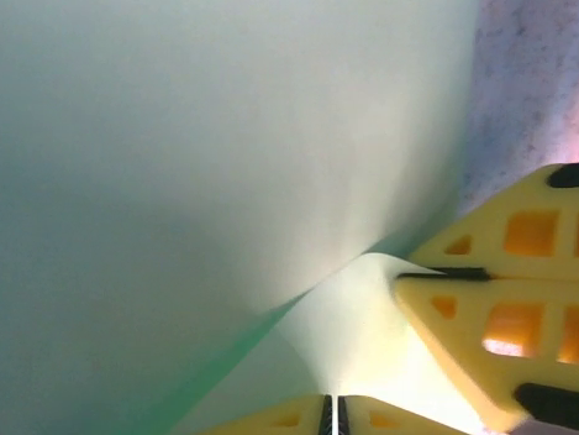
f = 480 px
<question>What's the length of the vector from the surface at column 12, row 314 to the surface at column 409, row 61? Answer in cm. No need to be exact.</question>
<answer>7 cm.</answer>
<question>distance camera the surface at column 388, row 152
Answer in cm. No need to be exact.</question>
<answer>9 cm.</answer>
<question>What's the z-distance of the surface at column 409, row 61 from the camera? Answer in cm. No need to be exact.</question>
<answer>9 cm.</answer>
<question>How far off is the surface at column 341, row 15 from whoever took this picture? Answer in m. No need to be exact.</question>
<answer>0.08 m.</answer>
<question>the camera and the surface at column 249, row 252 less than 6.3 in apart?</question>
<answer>Yes.</answer>
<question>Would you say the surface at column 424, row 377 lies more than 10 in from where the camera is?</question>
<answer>No.</answer>
